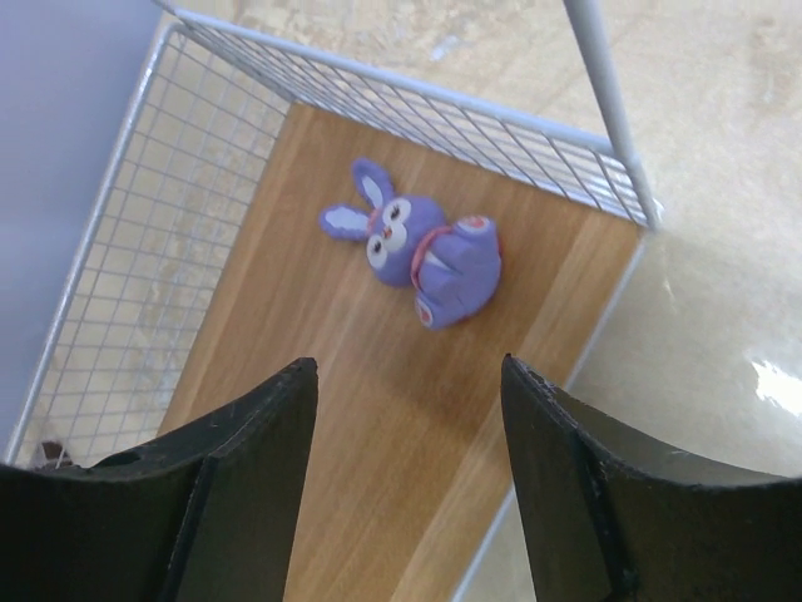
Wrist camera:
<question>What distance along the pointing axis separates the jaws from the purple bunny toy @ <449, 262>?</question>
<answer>4.0 centimetres</answer>
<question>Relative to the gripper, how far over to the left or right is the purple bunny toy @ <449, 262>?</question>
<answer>right by 1.5 centimetres</answer>
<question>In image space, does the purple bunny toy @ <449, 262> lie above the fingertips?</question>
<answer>yes</answer>
